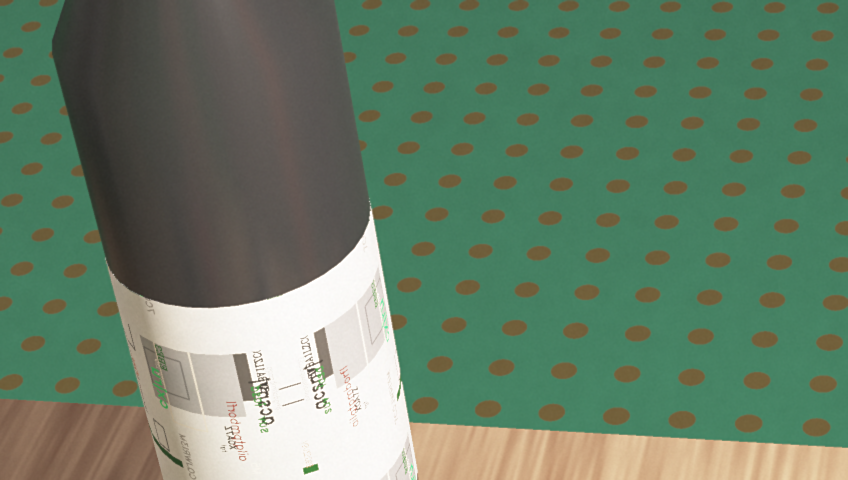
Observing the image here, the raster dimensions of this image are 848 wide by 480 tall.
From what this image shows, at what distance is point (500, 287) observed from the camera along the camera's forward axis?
2061 mm

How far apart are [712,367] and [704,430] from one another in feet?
0.26

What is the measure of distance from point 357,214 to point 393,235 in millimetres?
1413

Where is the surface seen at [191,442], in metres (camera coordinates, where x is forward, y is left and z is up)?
(0.760, 0.077, -0.067)

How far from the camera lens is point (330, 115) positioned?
0.71 meters

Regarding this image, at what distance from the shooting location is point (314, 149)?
2.308 feet

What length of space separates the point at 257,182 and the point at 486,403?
1252 millimetres

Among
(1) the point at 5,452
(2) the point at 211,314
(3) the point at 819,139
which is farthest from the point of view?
(3) the point at 819,139

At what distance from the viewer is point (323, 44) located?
69.5cm

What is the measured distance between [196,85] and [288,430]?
5.24 inches

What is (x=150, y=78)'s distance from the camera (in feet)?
2.21

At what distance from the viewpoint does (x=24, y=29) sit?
2.56m

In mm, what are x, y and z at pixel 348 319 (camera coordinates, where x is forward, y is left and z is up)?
(742, 24, -26)

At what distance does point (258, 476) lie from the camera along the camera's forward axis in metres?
0.76

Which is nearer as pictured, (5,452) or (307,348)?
(307,348)

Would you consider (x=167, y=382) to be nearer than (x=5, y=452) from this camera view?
Yes

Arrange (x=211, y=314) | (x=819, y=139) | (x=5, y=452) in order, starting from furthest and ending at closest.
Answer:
(x=819, y=139), (x=5, y=452), (x=211, y=314)

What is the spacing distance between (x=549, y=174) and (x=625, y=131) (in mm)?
97

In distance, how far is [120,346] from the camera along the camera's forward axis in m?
2.06

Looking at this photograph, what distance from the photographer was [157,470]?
35.44 inches

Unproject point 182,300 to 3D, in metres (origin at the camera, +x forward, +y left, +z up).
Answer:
(0.720, 0.075, -0.019)

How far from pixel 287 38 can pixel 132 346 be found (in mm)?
133
